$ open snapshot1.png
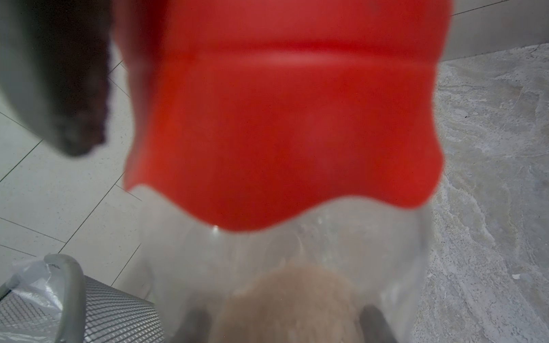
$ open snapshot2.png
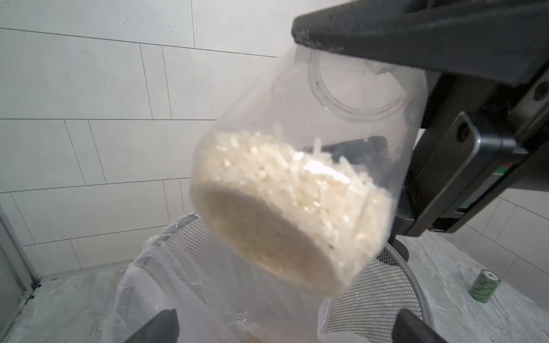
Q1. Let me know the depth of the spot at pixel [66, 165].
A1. 50.9 cm

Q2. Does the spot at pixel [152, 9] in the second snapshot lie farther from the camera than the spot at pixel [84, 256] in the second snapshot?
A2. no

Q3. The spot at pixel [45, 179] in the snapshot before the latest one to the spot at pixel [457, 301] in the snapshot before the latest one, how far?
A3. 66.9 cm

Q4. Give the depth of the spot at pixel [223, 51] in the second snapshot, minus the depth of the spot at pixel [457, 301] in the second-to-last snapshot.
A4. 26.5 cm

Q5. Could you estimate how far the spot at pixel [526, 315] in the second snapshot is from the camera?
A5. 48.1 cm

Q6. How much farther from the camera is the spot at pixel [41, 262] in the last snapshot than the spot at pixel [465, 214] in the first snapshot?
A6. 25.5 cm

